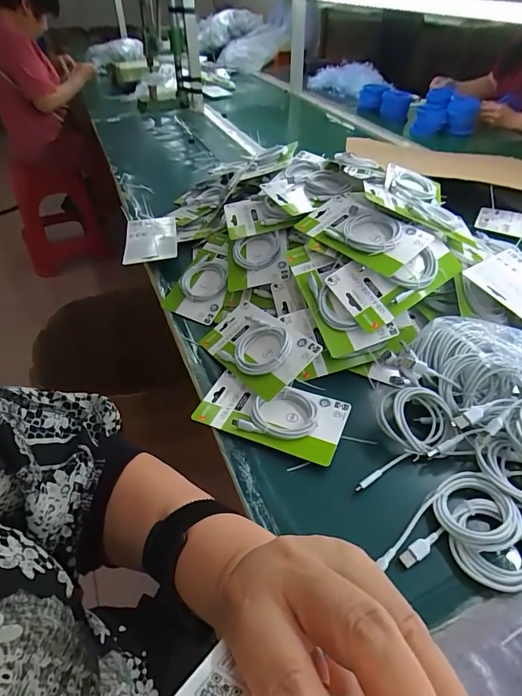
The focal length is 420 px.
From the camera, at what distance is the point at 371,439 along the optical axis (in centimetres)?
50.8

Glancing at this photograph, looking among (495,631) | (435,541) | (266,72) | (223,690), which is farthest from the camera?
(266,72)

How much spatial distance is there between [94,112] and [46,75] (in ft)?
0.706

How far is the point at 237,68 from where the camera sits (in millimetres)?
2255

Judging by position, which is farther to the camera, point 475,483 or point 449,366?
point 449,366

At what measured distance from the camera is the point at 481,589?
38.1 centimetres

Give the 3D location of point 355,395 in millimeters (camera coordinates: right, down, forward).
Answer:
(124, 63, 554)

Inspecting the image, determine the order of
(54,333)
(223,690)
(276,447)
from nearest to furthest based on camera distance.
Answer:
(223,690)
(276,447)
(54,333)

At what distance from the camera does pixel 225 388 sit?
56.3 centimetres

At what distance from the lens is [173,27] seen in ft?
5.932

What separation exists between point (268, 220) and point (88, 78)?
1756mm

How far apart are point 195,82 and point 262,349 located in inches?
64.45

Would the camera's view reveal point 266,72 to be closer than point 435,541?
No

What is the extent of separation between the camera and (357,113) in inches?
63.04

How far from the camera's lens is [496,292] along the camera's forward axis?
55.0 centimetres

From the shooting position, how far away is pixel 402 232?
57.8 cm

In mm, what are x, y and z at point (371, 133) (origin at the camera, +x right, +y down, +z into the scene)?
(370, -722, 1409)

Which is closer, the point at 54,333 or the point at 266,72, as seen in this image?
the point at 54,333

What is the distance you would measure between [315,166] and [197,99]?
129.5cm

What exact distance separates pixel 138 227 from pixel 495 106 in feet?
3.984

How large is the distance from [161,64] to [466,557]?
7.715 feet

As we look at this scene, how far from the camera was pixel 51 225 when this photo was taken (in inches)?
92.21

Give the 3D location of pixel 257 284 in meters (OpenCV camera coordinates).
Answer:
(-0.005, -0.100, 0.659)
